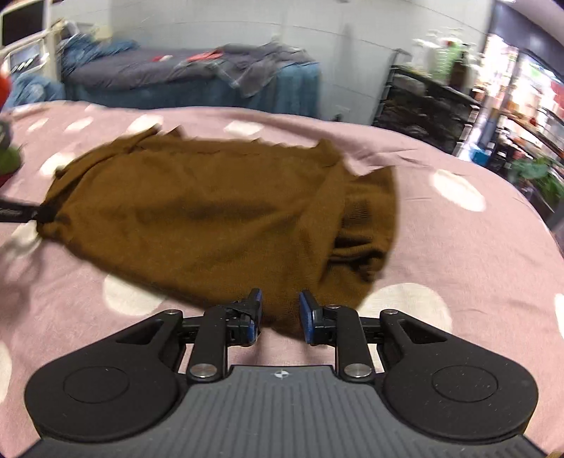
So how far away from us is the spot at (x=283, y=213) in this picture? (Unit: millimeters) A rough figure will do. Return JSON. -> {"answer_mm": 223}
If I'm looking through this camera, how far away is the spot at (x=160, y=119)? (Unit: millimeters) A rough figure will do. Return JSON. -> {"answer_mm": 449}
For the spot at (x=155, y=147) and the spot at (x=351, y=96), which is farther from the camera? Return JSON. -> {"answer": "spot at (x=351, y=96)"}
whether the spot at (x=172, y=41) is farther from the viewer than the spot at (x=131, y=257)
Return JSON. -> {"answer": true}
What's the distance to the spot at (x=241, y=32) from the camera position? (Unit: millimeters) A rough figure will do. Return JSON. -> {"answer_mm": 1230}
